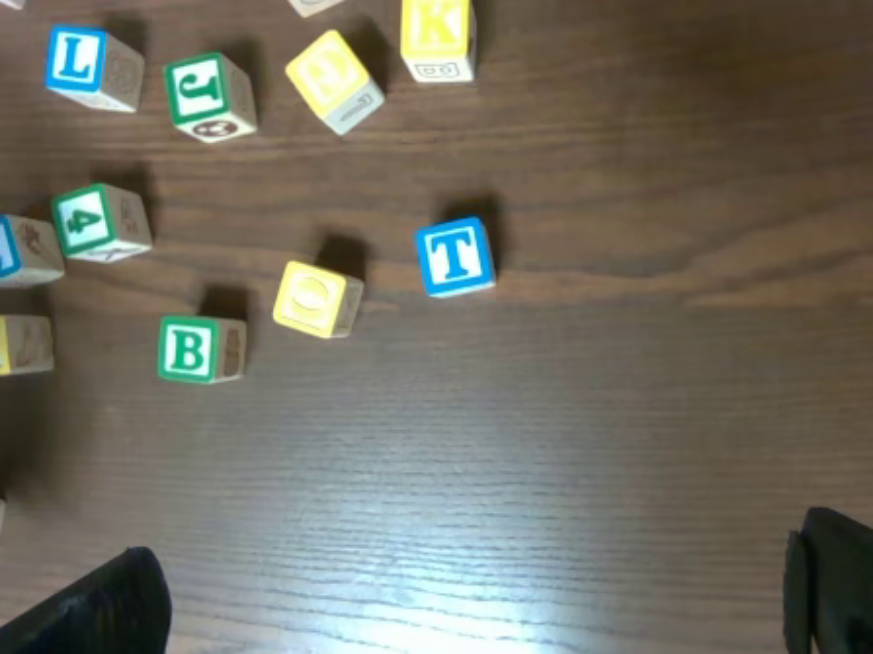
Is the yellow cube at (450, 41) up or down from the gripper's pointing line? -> You'd move up.
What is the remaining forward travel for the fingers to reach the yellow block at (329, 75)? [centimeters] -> About 24.1 cm.
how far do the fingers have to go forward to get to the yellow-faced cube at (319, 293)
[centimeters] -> 20.6 cm forward.
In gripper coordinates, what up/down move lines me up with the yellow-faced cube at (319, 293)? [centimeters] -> It's 2.8 cm down in the gripper's frame.
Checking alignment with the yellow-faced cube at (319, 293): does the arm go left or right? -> My answer: left.
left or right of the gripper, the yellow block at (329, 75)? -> It's left for the yellow block at (329, 75).
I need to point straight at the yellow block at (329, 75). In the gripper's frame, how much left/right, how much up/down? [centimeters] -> Move 6.1 cm left and 6.5 cm up.
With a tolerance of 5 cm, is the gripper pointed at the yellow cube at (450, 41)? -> Nope
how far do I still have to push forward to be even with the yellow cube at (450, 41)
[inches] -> Roughly 9.4 in ahead of the tips.
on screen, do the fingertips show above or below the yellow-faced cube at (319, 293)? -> In the picture, the fingertips are below the yellow-faced cube at (319, 293).
